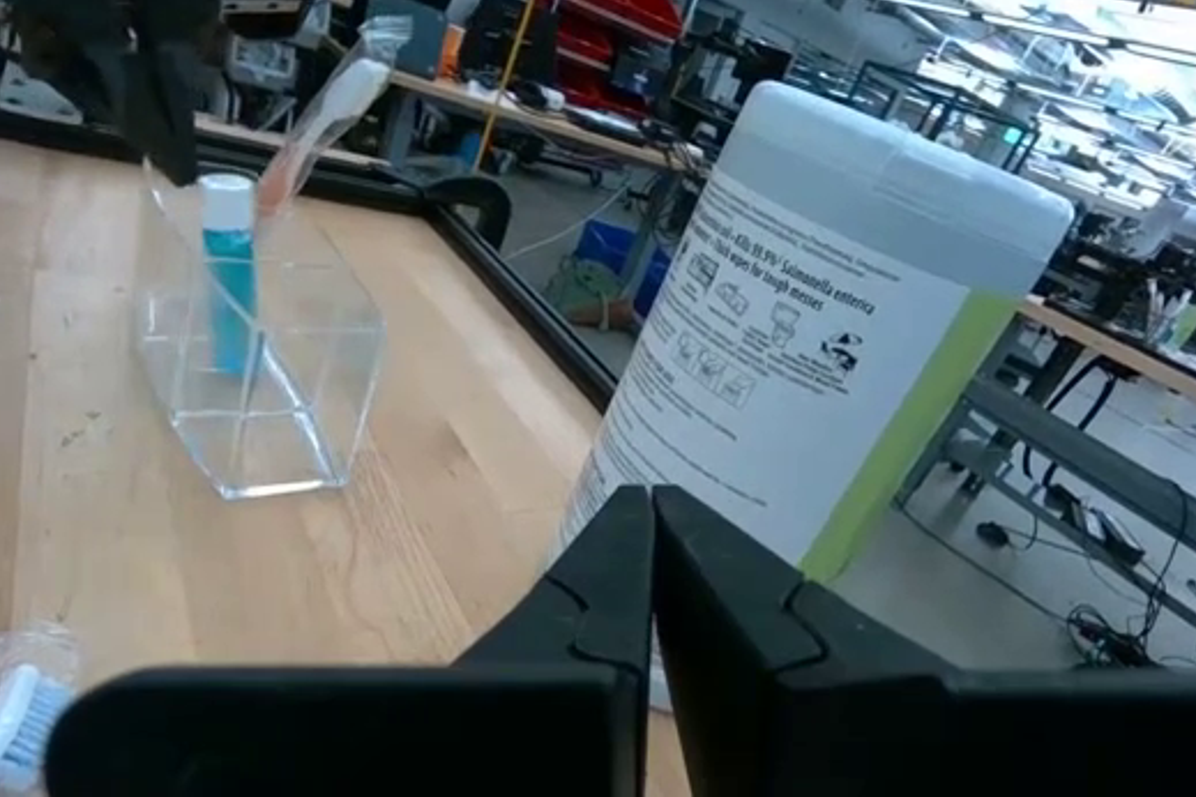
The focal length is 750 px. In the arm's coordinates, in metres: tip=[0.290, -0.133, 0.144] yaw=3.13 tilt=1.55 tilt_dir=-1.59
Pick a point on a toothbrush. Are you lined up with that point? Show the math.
Toothbrush: pixel (323, 111)
Going straight down, the gripper lands: below the picture
Offset right in the picture ≈ -0.131 m
Offset up in the picture ≈ 0.253 m
Picture right, in the arm's axes = (cos(yaw), sin(yaw)) = (cos(3.13), sin(3.13)) = (-1.000, 0.012)
Picture up, in the arm's axes = (-sin(yaw), cos(yaw)) = (-0.012, -1.000)
Move = offset right · picture right + offset up · picture up = -0.131 · (-1.000, 0.012) + 0.253 · (-0.012, -1.000) = (0.128, -0.255) m
Goal = tip + move = (0.290, -0.133) + (0.128, -0.255) = (0.418, -0.388) m
Distance to move = √(0.128² + (-0.255)²) = 0.285 m
Lined up (within 0.02 m)? 0.285 ≥ 0.02, so no
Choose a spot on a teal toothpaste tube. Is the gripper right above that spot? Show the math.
Teal toothpaste tube: pixel (229, 263)
Going straight down, the gripper lands: below the picture
Offset right in the picture ≈ -0.147 m
Offset up in the picture ≈ 0.219 m
Picture right, in the arm's axes = (cos(yaw), sin(yaw)) = (cos(3.13), sin(3.13)) = (-1.000, 0.012)
Picture up, in the arm's axes = (-sin(yaw), cos(yaw)) = (-0.012, -1.000)
Move = offset right · picture right + offset up · picture up = -0.147 · (-1.000, 0.012) + 0.219 · (-0.012, -1.000) = (0.144, -0.221) m
Goal = tip + move = (0.290, -0.133) + (0.144, -0.221) = (0.434, -0.354) m
Distance to move = √(0.144² + (-0.221)²) = 0.264 m
Lined up (within 0.02 m)? 0.264 ≥ 0.02, so no
